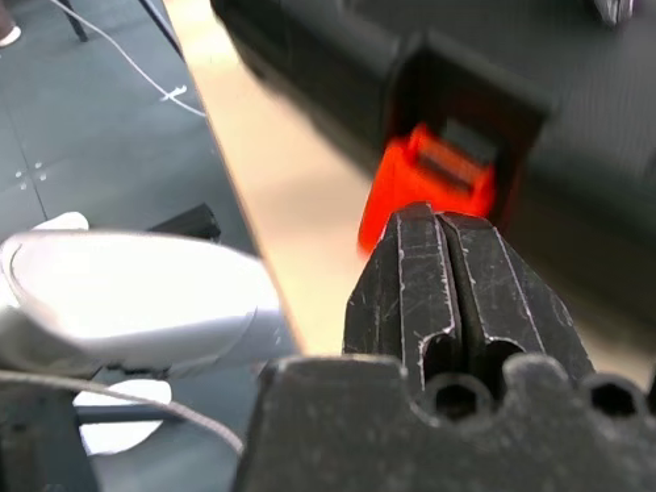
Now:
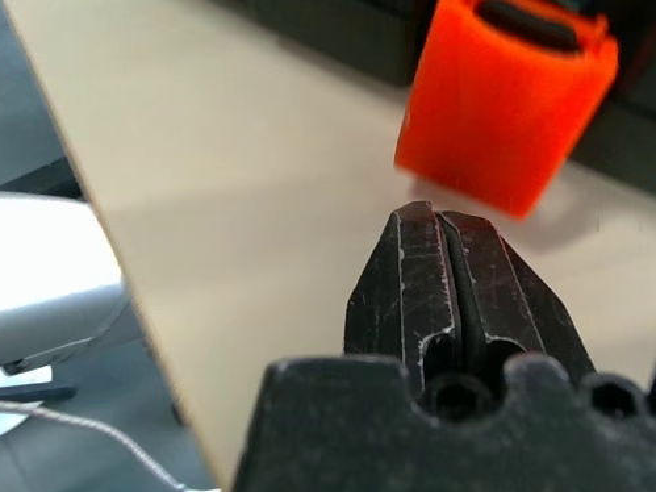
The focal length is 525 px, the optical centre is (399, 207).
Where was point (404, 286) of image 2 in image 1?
on the gripper
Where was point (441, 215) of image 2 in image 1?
on the gripper
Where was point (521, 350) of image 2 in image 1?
on the gripper
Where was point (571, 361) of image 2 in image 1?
on the gripper
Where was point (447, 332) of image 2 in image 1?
on the gripper
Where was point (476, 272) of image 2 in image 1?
on the gripper
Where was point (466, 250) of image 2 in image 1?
on the gripper
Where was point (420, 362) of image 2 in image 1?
on the gripper
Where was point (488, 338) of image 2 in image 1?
on the gripper
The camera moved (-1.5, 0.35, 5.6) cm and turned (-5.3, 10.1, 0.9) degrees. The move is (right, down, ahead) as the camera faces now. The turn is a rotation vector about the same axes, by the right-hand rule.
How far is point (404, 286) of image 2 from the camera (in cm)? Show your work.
In image 1: it moves with the camera, so can't triangulate
Estimated depth ≈ 6.8 cm
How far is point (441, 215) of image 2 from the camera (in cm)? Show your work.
In image 1: it moves with the camera, so can't triangulate
Estimated depth ≈ 9.9 cm
